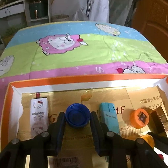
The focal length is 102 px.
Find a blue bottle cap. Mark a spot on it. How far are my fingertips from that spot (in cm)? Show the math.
Where the fingertips would meet: pixel (78, 114), depth ≈ 13.1 cm
Blue bottle cap: pixel (77, 115), depth ≈ 12.4 cm
Ahead = object depth - fingertip depth = 12.4 - 13.1 = -0.7 cm
Right of the fingertips ≈ -0.1 cm
Down from the fingertips ≈ -0.2 cm
Distance = sqrt(ahead^2 + right^2 + down^2) = sqrt((-0.7)^2 + (-0.1)^2 + (-0.2)^2) = 0.7 cm
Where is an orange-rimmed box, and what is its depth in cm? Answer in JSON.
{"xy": [89, 78], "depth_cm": 14.1}
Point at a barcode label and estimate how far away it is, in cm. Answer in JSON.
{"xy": [67, 164], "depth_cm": 9.7}
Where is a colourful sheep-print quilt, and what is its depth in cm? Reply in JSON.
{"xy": [76, 55], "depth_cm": 21.1}
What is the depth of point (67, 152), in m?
0.11
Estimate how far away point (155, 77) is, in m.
0.16
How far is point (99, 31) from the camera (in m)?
0.29
